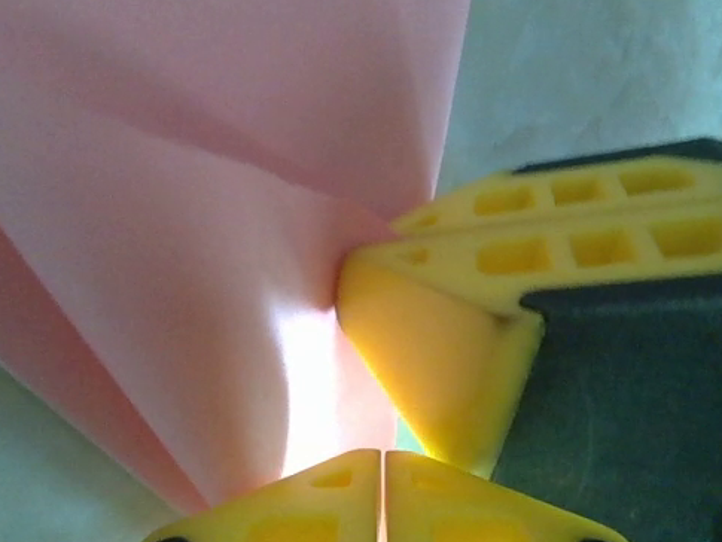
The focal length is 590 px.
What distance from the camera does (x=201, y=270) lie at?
0.08 m

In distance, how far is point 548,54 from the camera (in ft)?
0.46

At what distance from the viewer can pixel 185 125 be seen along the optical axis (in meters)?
0.08

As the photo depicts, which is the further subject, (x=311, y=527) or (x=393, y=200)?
(x=393, y=200)

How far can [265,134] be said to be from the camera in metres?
0.09

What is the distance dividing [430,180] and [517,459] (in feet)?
0.19

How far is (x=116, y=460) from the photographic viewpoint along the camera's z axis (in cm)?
8.0

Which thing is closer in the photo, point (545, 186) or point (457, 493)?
point (457, 493)

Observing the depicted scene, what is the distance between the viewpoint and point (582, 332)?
0.224 ft

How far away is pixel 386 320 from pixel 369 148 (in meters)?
0.03

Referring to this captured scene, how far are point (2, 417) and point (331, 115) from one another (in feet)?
0.20

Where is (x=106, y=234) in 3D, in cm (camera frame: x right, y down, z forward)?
(-3.1, -0.5, 7.3)

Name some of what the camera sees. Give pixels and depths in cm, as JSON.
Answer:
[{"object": "creased paper", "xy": [180, 127], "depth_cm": 7.7}]

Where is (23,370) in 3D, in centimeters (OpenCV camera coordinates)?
(-3.9, 1.2, 6.9)

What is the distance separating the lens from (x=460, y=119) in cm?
11.9

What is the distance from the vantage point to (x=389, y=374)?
0.309 feet
